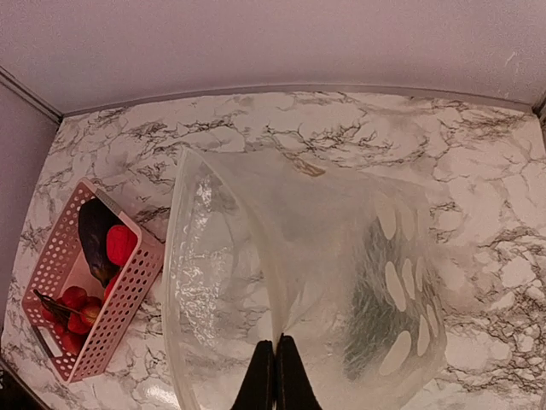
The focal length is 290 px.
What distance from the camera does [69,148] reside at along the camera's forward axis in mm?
626

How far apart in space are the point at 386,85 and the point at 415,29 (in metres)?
0.128

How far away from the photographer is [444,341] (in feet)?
0.940

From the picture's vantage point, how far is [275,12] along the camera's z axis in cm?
35.2

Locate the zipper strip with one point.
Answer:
(173,257)

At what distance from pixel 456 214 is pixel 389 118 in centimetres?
17.4

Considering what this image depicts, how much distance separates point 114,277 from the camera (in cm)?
40.4

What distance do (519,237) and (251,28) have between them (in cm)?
48.6

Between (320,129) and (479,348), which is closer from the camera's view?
(479,348)

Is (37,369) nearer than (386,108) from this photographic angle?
No

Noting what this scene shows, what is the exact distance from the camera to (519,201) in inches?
12.09

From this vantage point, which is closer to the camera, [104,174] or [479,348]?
[479,348]

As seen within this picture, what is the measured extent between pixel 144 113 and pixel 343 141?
41.4cm

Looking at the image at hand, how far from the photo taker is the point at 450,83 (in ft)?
1.261

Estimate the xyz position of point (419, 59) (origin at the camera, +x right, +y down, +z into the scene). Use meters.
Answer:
(0.229, -0.214, 0.364)

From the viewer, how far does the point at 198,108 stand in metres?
0.523

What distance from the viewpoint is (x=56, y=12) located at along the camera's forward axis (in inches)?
14.14

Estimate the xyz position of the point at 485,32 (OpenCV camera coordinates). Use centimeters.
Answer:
(29.8, -22.9, 27.4)
